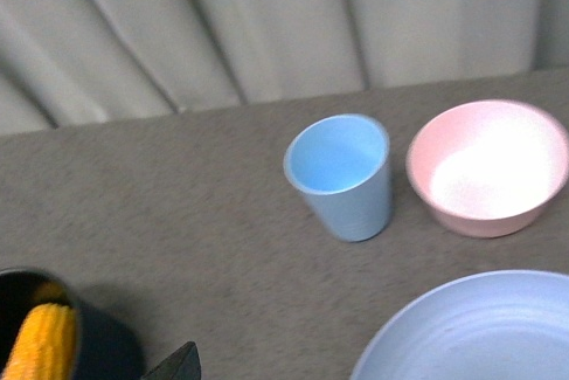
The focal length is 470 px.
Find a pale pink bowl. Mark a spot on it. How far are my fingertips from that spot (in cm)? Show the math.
Where the fingertips would meet: pixel (379, 354), depth ≈ 10.0 cm
Pale pink bowl: pixel (488, 161), depth ≈ 39.9 cm
Forward = object depth − fingertip depth = 39.9 − 10.0 = 29.9 cm
Right of the fingertips ≈ 11.7 cm
Down from the fingertips ≈ -9.8 cm
Distance = √(forward² + right² + down²) = √(29.9² + 11.7² + (-9.8)²) = 33.6 cm
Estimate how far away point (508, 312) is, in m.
0.318
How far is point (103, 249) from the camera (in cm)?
46.5
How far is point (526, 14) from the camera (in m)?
0.414
